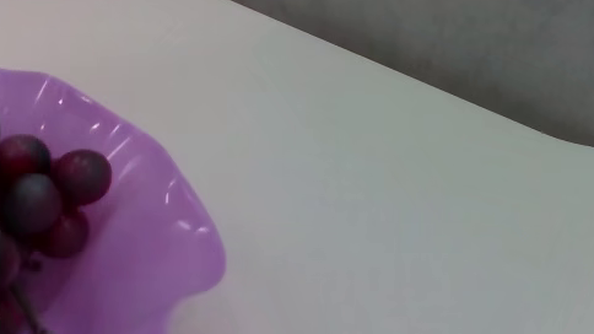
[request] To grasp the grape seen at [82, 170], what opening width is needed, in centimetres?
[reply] 1.8 centimetres.
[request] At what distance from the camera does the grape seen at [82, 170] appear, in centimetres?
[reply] 24.6 centimetres.
